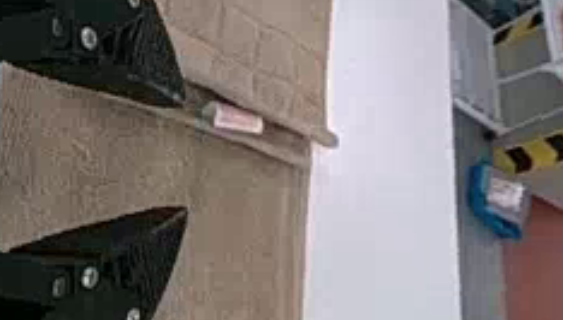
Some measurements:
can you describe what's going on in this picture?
a black two-fingered gripper is reaching in from the left over some brown fabric, part of which has a quilted look. a small pale label with reddish markings sticks out near a fold in the fabric. off to the right there's a plain white surface, and beyond it a blue item on the floor and some yellow and black striped bars.
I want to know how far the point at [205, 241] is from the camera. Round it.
11 in
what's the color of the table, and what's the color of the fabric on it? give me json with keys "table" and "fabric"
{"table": "white", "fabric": "brown"}
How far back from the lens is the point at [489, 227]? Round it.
79 in
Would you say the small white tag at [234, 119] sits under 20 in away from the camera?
Yes
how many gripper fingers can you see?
there are two gripper fingers in view.
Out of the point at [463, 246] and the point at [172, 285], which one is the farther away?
The point at [463, 246]
